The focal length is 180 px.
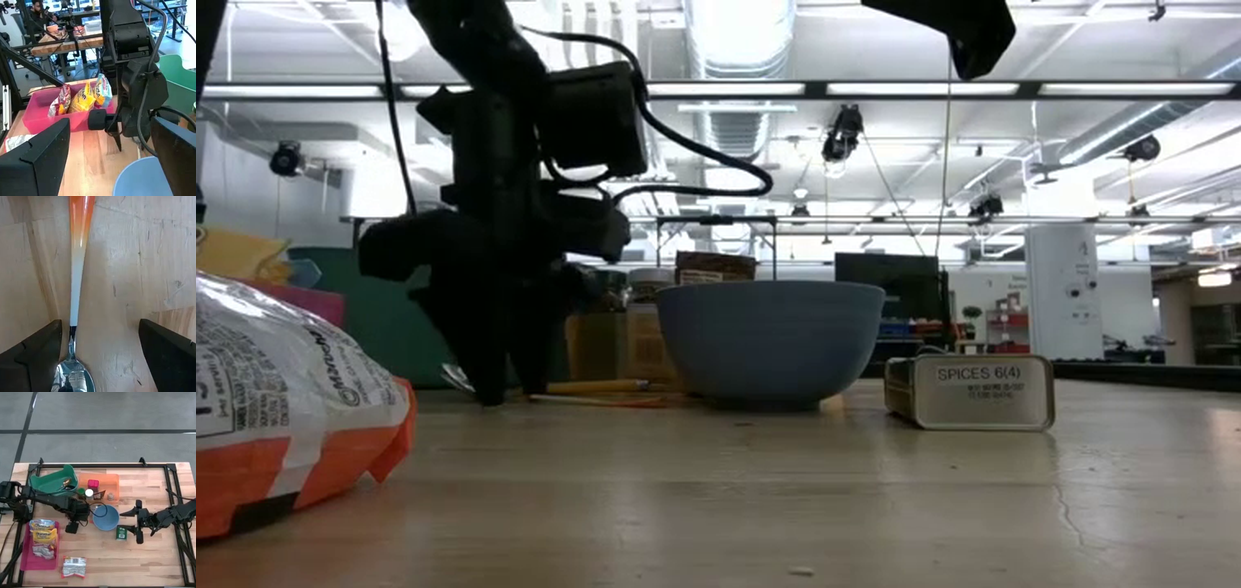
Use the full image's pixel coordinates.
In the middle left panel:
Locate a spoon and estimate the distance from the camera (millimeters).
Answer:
[74, 289], 102 millimeters

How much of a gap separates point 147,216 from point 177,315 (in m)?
0.063

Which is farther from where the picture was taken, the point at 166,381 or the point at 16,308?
the point at 16,308

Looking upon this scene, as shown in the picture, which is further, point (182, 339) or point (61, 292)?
point (61, 292)

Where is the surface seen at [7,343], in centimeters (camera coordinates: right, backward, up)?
(-5.5, -10.3, -3.0)

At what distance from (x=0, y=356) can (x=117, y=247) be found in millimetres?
79

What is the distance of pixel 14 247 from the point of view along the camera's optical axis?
0.094 m

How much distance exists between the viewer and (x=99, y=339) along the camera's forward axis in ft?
0.361

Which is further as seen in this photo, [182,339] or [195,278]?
[195,278]

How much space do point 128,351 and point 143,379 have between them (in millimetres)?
23

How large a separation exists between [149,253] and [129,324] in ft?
0.143

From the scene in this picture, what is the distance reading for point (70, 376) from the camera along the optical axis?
0.109 m

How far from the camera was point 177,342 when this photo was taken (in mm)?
75

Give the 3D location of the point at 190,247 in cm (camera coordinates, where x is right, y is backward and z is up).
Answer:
(5.4, -10.7, 2.7)

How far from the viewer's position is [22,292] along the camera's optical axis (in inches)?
3.90

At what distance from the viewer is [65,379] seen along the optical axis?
0.109 m

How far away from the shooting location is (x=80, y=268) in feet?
0.330

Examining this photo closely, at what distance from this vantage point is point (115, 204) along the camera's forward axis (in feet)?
0.319
